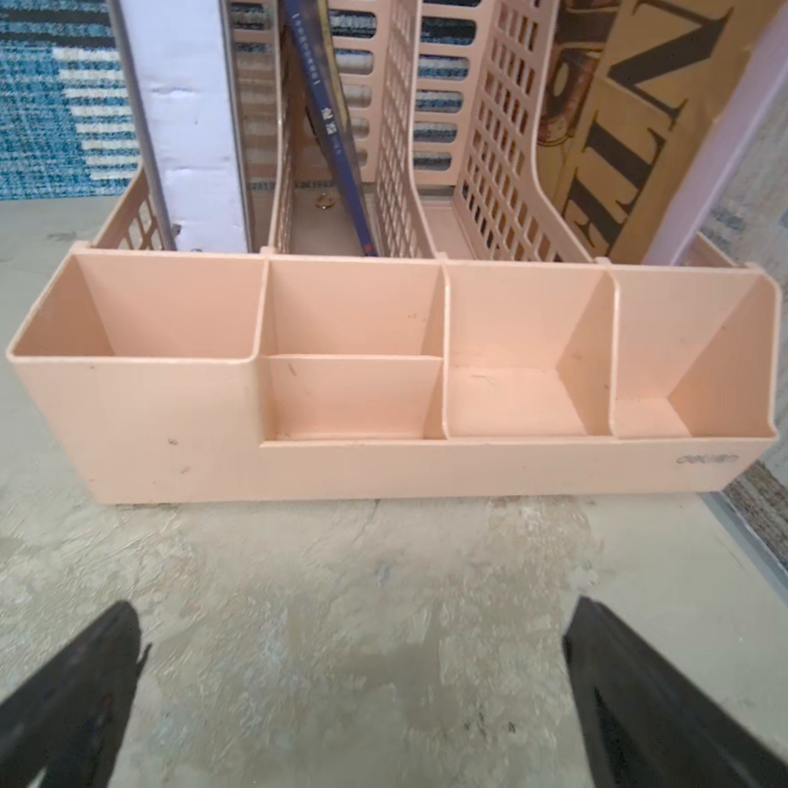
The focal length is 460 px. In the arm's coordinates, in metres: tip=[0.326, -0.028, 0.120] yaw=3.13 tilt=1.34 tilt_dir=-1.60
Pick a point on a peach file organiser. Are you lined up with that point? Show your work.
Peach file organiser: pixel (481, 365)
Spot straight below the gripper: (339, 769)
Offset right in the picture: about 0.072 m
Offset up in the picture: about 0.164 m
Picture right, in the arm's axes = (cos(yaw), sin(yaw)) = (cos(3.13), sin(3.13)) = (-1.000, 0.012)
Picture up, in the arm's axes = (-sin(yaw), cos(yaw)) = (-0.012, -1.000)
Move = offset right * picture right + offset up * picture up = 0.072 * (-1.000, 0.012) + 0.164 * (-0.012, -1.000) = (-0.074, -0.163) m
Goal = tip + move = (0.326, -0.028) + (-0.074, -0.163) = (0.252, -0.191) m
Distance to move = sqrt((-0.074)^2 + (-0.163)^2) = 0.179 m
Lined up (within 0.02 m)? 0.179 >= 0.02, so no
